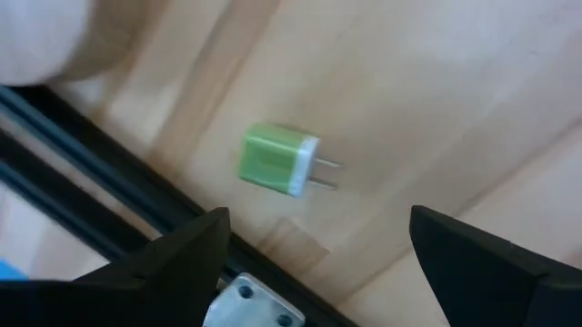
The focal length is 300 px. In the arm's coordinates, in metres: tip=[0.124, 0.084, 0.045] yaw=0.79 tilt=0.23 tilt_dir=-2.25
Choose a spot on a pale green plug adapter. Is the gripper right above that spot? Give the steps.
Pale green plug adapter: pixel (279, 151)
Spot straight below the gripper: (337, 162)
Offset right in the picture ≈ -0.025 m
Offset up in the picture ≈ 0.013 m
Picture right, in the arm's axes = (cos(yaw), sin(yaw)) = (cos(0.79), sin(0.79)) = (0.704, 0.710)
Picture up, in the arm's axes = (-sin(yaw), cos(yaw)) = (-0.710, 0.704)
Move = offset right · picture right + offset up · picture up = -0.025 · (0.704, 0.710) + 0.013 · (-0.710, 0.704) = (-0.027, -0.009) m
Goal = tip + move = (0.124, 0.084) + (-0.027, -0.009) = (0.097, 0.075) m
Length of the move = √((-0.027)² + (-0.009)²) = 0.028 m
Lined up (within 0.02 m)? 0.028 ≥ 0.02, so no
